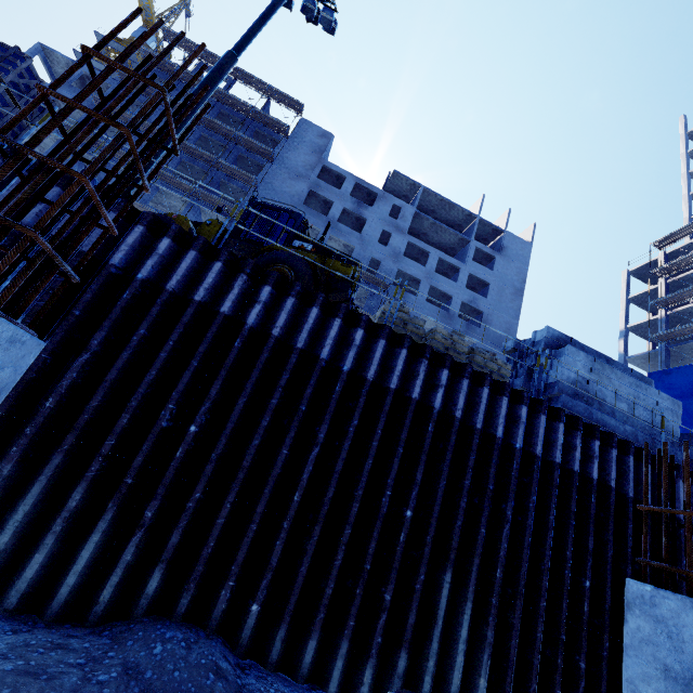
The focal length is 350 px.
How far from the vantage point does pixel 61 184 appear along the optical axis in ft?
20.2

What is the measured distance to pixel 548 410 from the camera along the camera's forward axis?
7891mm

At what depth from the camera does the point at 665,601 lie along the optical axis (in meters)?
2.42

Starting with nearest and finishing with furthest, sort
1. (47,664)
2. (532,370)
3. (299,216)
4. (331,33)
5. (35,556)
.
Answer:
(47,664)
(35,556)
(532,370)
(299,216)
(331,33)

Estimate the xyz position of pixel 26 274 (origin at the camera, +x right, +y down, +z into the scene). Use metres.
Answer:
(-1.65, -0.37, 1.79)

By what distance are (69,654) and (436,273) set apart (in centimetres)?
3876

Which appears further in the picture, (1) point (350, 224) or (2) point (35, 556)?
(1) point (350, 224)

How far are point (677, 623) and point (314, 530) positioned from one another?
14.7 ft

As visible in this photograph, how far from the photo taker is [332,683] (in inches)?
202

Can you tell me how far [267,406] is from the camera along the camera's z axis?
604cm

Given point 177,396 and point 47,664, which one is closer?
point 47,664

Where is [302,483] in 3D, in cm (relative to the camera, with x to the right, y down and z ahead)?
(-74, 231, 583)

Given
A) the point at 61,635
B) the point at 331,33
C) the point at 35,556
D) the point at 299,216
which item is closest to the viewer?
the point at 61,635

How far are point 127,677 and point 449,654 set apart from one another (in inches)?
189

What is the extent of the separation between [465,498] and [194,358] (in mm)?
5569

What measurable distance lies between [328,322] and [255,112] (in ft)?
129

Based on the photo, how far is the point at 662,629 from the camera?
2.37m

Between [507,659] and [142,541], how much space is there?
20.8 ft

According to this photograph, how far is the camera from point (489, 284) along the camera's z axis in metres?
40.2

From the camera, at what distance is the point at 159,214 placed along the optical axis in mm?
10047

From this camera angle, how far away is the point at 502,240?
43125 millimetres

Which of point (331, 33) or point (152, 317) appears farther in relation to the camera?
point (331, 33)

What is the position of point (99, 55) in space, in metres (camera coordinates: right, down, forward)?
(-1.49, -1.75, 2.08)
